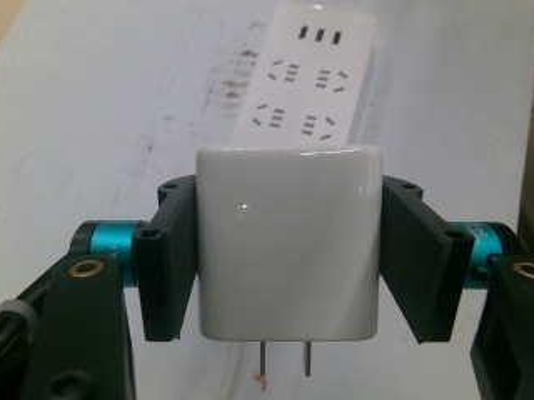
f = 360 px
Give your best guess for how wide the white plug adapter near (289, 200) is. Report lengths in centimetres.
Around 4.6 centimetres across.
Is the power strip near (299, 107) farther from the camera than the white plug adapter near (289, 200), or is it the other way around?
The power strip lies farther out.
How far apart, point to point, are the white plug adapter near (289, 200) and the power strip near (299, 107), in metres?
It comes to 0.200 metres.
